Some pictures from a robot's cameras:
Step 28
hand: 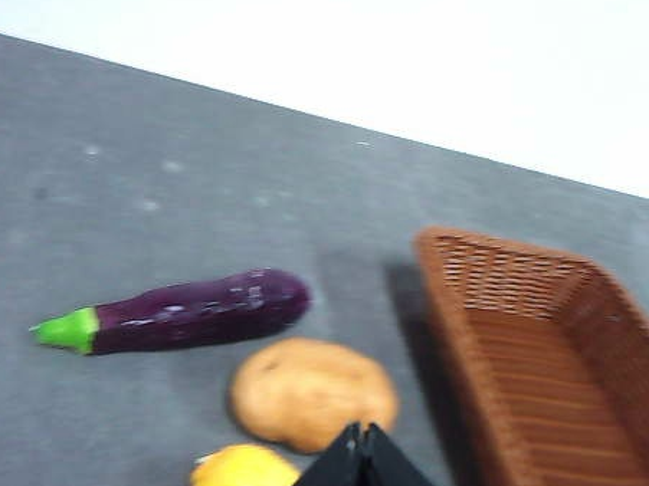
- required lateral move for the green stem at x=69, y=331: left
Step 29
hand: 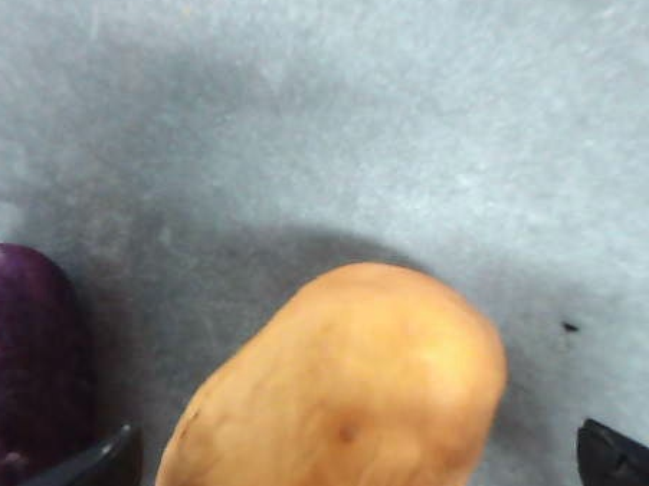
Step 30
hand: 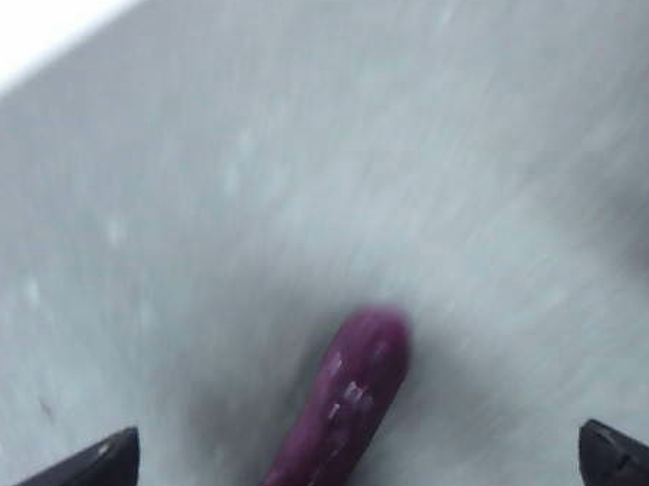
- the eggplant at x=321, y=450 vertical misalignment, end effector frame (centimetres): down by 9.8
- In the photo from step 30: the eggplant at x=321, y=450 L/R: left
